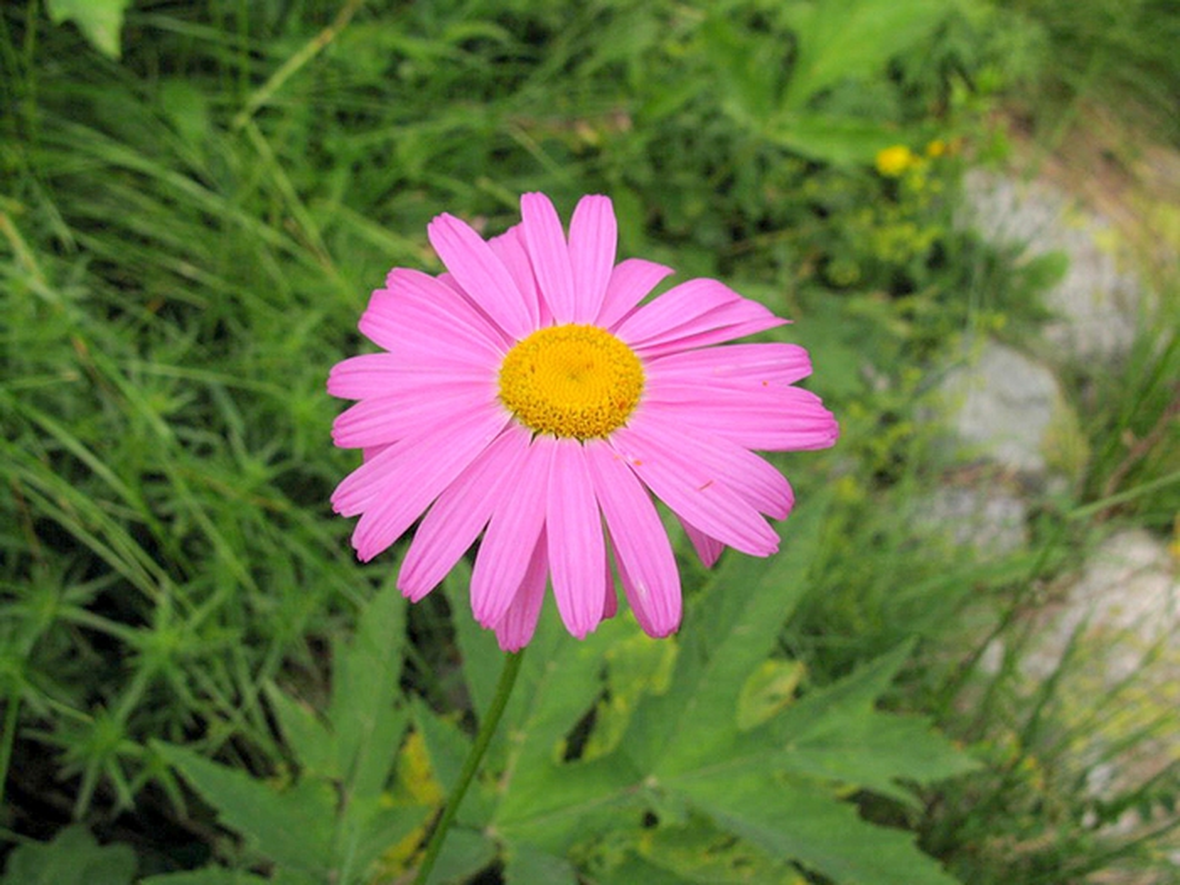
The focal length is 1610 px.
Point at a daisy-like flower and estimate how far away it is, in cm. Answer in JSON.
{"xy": [567, 422], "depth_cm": 22.2}
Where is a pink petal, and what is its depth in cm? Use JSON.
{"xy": [575, 538], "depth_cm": 21.2}
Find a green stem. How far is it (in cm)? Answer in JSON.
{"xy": [471, 764], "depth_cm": 22.8}
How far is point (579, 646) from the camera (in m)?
0.29
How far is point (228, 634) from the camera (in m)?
0.33
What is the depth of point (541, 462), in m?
0.22
